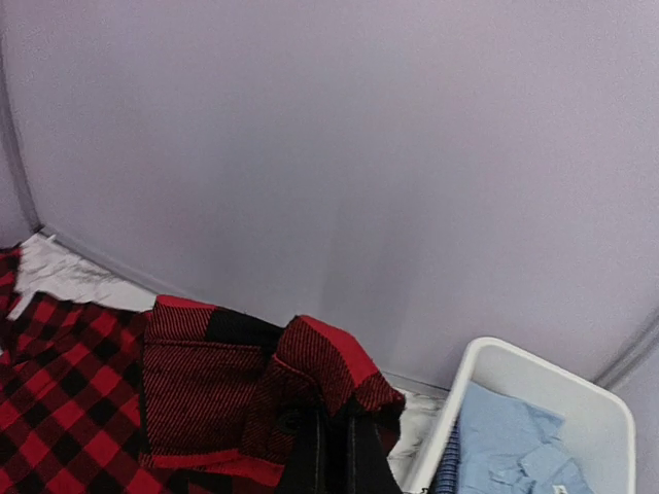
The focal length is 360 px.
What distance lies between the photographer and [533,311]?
0.40m

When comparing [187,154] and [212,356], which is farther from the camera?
[187,154]

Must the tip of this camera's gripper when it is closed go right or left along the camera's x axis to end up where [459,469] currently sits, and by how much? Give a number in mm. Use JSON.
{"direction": "right", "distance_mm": 140}

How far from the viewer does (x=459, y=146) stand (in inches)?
12.76

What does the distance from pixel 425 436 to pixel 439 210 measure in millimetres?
330

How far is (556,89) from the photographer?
10.14 inches

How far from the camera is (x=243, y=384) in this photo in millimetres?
98

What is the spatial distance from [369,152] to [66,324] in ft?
1.80

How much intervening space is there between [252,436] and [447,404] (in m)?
0.29

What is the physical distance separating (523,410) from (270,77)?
0.53 meters

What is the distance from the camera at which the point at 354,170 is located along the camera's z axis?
1.234ft

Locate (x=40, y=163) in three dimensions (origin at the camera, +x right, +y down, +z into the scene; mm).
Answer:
(-579, -168, 562)

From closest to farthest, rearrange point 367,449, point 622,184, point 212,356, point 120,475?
point 367,449
point 212,356
point 622,184
point 120,475

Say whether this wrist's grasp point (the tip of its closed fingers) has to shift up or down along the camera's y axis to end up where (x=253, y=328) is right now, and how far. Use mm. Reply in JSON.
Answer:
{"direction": "up", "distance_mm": 27}

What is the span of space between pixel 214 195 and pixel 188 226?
0.08 metres

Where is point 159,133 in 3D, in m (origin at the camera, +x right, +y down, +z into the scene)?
(-0.219, -0.150, 0.430)

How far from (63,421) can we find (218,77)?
19.69 inches

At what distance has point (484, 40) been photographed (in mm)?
260

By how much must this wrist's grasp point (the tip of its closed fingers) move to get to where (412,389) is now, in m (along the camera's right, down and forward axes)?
(0.143, 0.178, 0.423)

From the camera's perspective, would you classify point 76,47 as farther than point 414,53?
Yes

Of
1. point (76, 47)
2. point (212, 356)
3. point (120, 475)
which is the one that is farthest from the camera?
point (76, 47)

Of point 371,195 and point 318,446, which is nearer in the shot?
point 318,446

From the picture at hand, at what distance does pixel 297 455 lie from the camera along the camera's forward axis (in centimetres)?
6.9

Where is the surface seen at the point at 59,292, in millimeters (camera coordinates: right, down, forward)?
(-493, 91, 539)

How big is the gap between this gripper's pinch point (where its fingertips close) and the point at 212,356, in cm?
3.8

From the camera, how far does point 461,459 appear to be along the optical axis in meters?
0.30

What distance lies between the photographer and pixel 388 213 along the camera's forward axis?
1.283ft
